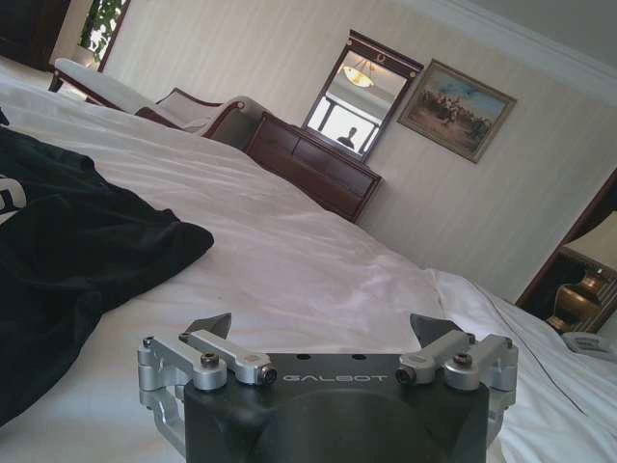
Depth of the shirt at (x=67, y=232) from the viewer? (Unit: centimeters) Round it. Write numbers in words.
forty-one centimetres
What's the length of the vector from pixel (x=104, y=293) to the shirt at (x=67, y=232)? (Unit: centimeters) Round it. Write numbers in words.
eleven centimetres
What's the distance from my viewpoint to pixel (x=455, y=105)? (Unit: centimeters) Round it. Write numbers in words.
three hundred twenty-nine centimetres
